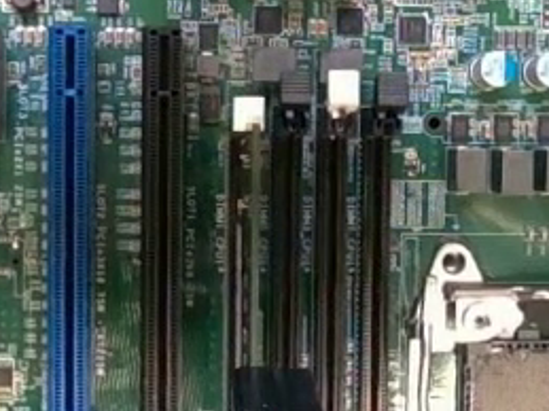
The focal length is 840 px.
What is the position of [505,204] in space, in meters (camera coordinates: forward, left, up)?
(0.201, -0.054, 0.000)

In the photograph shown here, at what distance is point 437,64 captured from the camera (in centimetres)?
19.7

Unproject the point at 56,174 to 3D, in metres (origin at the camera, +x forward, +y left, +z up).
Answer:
(0.181, 0.048, 0.007)

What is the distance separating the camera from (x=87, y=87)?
0.593 ft

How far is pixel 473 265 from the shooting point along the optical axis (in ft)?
0.659

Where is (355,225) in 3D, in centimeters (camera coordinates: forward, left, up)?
(19.6, -1.8, -0.4)

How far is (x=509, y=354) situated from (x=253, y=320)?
0.061 metres

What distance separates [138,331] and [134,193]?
1.27 inches

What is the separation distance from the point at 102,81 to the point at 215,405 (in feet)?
0.263

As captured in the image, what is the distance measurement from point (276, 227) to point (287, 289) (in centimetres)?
1.4

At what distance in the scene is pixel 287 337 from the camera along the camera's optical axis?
0.195 metres

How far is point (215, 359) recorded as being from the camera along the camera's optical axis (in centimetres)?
19.7

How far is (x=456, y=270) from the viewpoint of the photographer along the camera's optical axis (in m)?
0.202

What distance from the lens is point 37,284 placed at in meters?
0.192

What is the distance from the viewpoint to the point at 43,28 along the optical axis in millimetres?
187

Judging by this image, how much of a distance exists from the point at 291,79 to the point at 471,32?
5.0 centimetres

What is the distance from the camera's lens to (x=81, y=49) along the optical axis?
7.06 inches

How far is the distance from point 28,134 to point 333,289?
7.9cm
